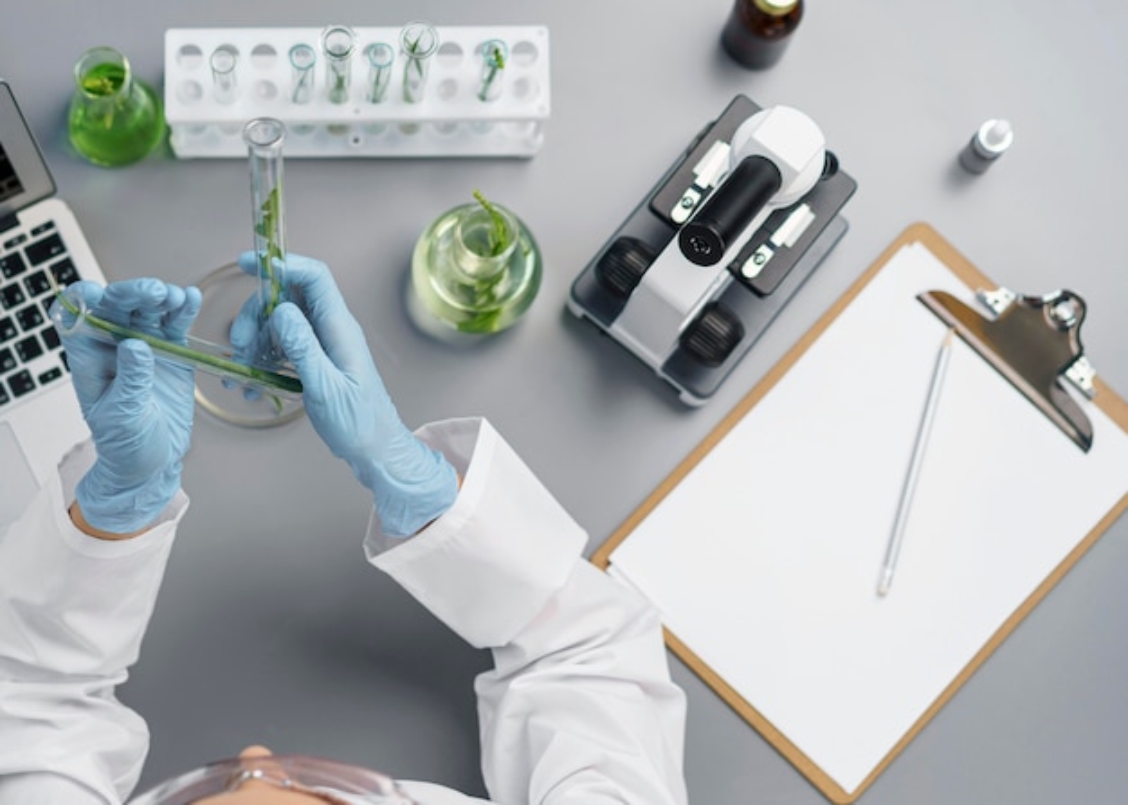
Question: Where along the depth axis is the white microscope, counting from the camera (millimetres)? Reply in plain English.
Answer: The estimated depth of the white microscope from the camera is 1060mm.

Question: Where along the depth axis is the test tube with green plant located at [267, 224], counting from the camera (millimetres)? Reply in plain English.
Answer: The estimated depth of the test tube with green plant located at [267, 224] from the camera is 1010mm.

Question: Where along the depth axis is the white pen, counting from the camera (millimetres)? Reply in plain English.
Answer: The estimated depth of the white pen from the camera is 1207mm.

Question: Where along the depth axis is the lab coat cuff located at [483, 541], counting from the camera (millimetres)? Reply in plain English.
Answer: The estimated depth of the lab coat cuff located at [483, 541] from the camera is 1101mm.

